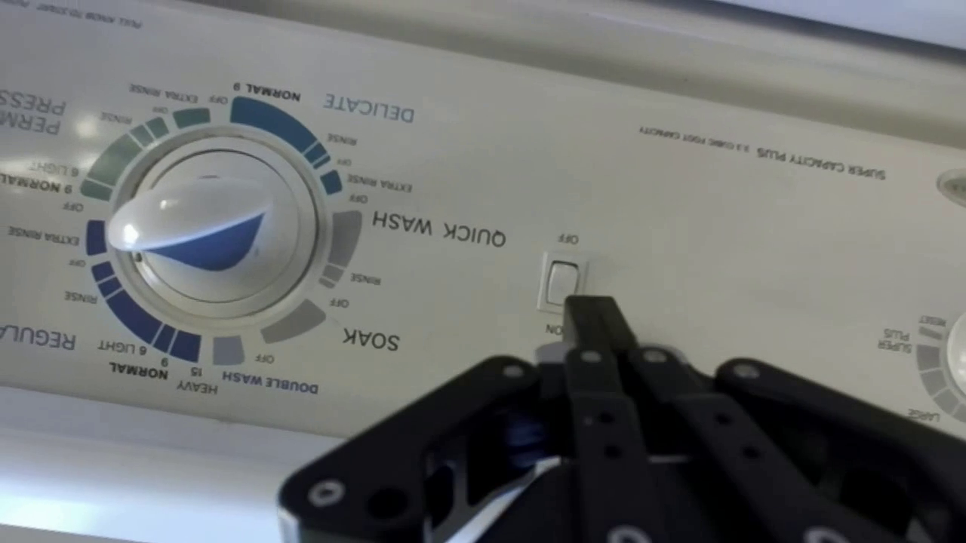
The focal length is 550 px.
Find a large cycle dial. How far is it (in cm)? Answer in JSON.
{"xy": [223, 238], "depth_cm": 17.3}
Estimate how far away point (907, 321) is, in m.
0.21
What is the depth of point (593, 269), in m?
0.20
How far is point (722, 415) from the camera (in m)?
0.10
